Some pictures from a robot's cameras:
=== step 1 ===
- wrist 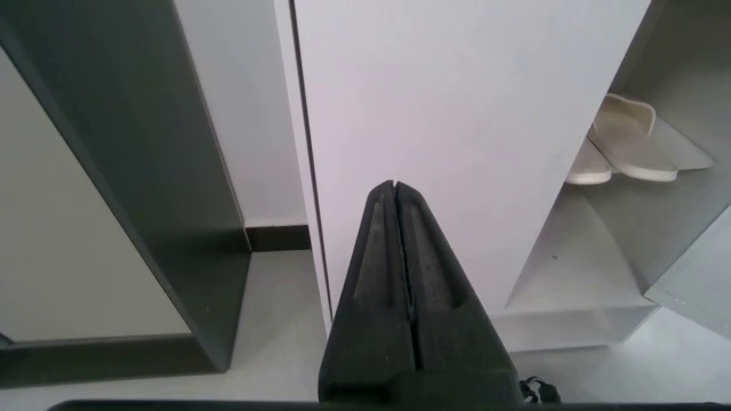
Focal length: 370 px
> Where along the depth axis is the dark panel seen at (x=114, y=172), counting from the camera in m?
0.35 metres
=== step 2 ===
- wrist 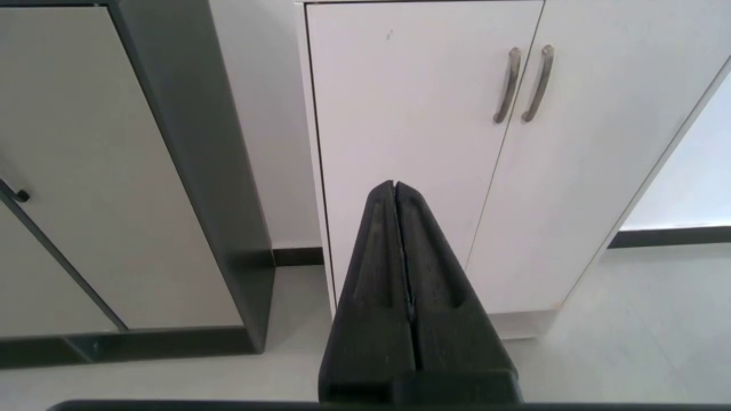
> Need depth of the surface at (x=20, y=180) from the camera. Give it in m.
0.50 metres
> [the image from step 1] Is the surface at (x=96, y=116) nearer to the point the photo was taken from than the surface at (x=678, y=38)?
Yep
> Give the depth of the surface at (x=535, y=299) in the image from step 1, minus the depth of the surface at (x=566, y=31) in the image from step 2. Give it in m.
0.16 metres
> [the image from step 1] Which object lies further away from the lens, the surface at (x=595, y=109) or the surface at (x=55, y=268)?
The surface at (x=55, y=268)
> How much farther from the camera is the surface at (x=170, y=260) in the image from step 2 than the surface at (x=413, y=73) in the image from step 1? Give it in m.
0.35 metres
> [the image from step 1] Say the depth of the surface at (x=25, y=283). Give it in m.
0.42 metres
